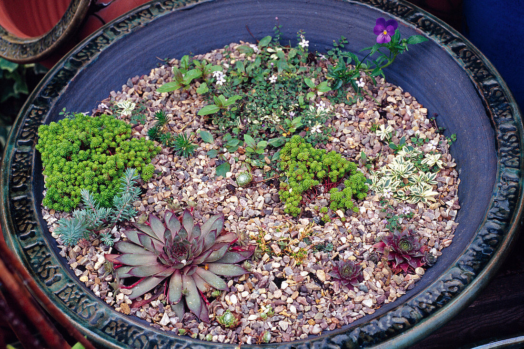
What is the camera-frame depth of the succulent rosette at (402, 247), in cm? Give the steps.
Edge pixels: (390, 233), (418, 267)
Real size parallel to the image plane ≈ 3.7 cm
Size in the image = √((418 - 390)² + (267 - 233)²) = 44 px
Focal length ≈ 710 px
Depth = focal length × real size / size in the image = 710 × 3.7 / 44 = 59.7 cm
